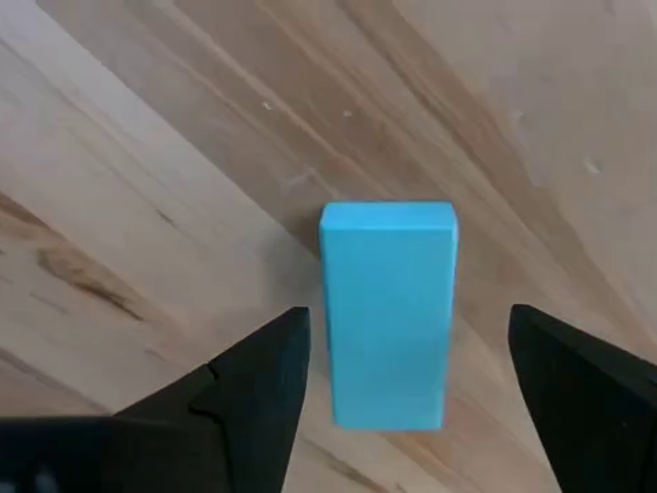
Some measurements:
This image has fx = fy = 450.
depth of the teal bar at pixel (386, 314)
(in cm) 10.2 centimetres
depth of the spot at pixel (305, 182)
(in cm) 10.6 centimetres
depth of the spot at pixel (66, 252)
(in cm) 12.2 centimetres
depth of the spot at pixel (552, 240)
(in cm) 10.5 centimetres
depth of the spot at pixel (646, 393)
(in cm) 5.8 centimetres
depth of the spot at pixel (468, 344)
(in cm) 12.1 centimetres
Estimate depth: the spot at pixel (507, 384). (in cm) 12.6 centimetres
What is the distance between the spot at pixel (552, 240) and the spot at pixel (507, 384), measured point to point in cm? 4.7 centimetres
